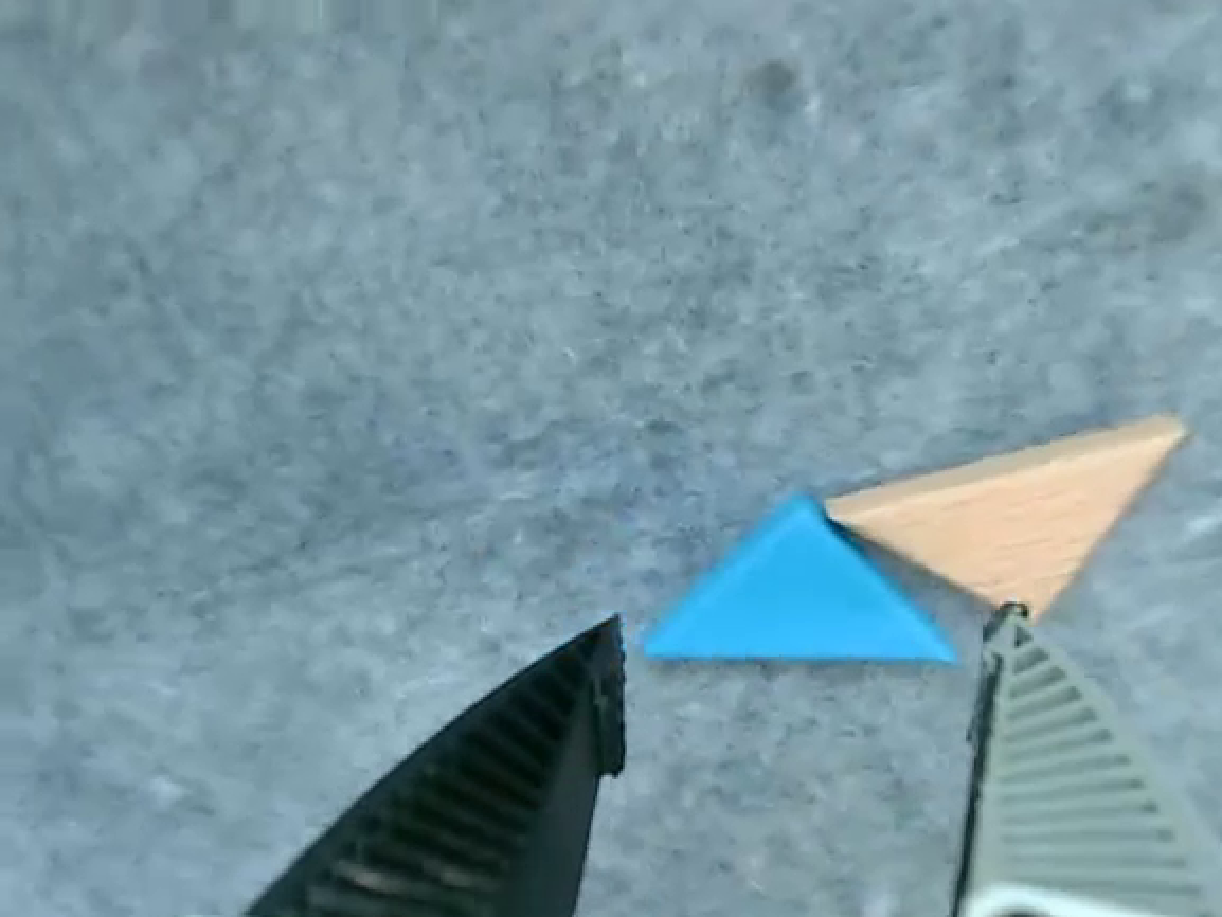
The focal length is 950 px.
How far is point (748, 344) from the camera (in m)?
0.137
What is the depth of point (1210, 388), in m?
0.133
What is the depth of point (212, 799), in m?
0.172
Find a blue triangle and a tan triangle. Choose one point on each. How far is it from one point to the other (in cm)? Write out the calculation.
Blue triangle: at (793, 594), depth ≈ 13.9 cm
Tan triangle: at (1009, 524), depth ≈ 13.3 cm
Gap across the image ≈ 3.1 cm
Depth gap = 13.9 - 13.3 = 0.6 cm
Straight-line distance = √(gap across the image² + depth gap²) = √(3.1² + 0.6²) = 3.2 cm
